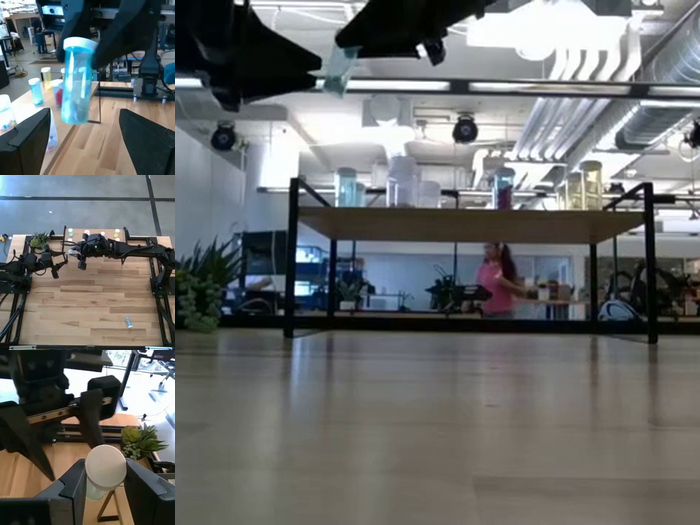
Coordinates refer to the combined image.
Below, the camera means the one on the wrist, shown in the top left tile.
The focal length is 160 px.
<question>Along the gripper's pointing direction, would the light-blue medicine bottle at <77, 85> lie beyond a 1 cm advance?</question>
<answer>Yep</answer>
